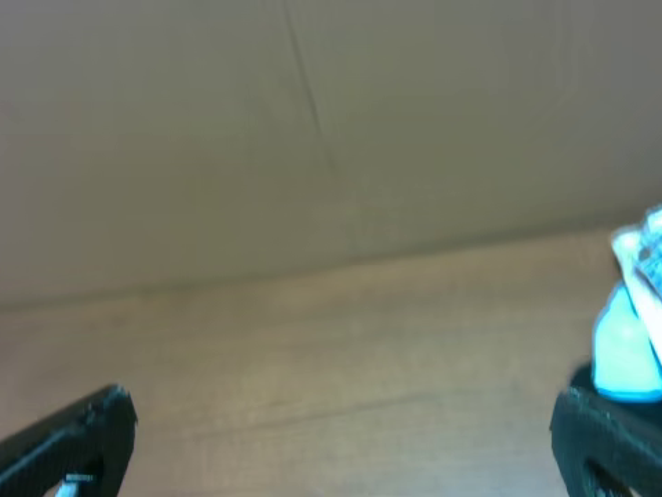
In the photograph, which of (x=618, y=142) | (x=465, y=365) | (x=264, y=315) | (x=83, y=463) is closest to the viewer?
(x=83, y=463)

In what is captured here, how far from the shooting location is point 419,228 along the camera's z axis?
26.34 inches

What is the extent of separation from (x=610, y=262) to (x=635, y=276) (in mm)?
91

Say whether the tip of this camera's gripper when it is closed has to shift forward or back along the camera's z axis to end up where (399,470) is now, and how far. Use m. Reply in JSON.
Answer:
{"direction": "forward", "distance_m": 0.328}

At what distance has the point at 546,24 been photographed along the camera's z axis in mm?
477

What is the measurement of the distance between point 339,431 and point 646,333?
0.32 m

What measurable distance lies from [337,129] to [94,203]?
404 millimetres

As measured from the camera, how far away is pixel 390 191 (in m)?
0.63

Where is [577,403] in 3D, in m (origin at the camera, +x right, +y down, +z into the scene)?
(0.048, 0.030, 0.085)

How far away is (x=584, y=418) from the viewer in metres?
0.08

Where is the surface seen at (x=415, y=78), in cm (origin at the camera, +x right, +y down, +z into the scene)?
(10.1, -20.2, 52.7)

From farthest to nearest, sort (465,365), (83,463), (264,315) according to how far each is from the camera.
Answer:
(264,315) > (465,365) > (83,463)

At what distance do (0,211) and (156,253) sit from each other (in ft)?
0.84

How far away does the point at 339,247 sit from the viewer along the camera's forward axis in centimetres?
70.8

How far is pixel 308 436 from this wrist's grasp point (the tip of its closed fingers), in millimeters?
422

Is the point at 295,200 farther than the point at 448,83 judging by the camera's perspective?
Yes

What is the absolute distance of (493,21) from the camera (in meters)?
0.48

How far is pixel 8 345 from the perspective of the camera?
31.81 inches

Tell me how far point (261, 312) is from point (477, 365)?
330 millimetres

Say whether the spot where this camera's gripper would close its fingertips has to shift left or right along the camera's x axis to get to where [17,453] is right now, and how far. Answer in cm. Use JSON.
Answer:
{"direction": "left", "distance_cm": 4.7}

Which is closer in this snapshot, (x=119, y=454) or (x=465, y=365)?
(x=119, y=454)

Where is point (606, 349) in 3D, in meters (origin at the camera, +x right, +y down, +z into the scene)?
(0.270, 0.099, 0.429)

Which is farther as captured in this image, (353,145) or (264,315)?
(264,315)

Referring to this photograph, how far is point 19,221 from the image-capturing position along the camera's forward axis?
74.7 centimetres

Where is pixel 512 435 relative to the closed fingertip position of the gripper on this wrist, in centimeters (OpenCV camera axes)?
(17.0, 14.3, 32.4)

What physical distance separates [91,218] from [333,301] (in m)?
0.41

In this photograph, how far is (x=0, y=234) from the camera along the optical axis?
2.526ft
